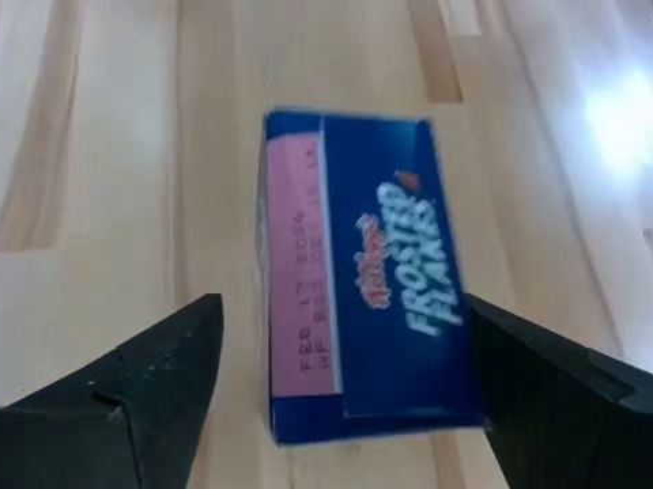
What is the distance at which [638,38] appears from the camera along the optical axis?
30.8 cm

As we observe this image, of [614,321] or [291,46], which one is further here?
[291,46]

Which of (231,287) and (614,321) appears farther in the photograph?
(614,321)

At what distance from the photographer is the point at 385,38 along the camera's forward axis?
27.3 centimetres

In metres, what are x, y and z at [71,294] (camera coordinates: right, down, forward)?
(-0.116, 0.023, 0.194)

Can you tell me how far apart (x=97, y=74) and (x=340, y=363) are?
0.229m

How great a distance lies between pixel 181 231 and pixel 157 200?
0.069ft

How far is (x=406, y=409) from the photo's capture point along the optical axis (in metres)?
0.082

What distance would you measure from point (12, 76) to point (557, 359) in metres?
0.277

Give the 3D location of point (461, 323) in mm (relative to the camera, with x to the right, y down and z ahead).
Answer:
(27, 16, 89)

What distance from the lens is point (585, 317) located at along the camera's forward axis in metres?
0.230

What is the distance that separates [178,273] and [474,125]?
185mm

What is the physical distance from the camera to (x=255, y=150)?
233 millimetres

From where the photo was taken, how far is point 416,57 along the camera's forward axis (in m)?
0.272

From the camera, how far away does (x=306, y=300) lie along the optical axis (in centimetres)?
8.5

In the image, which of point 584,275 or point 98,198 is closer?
point 98,198

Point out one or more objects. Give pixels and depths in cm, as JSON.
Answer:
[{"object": "blue cereal box", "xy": [369, 313], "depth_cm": 8.5}]

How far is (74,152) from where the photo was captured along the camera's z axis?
0.216m
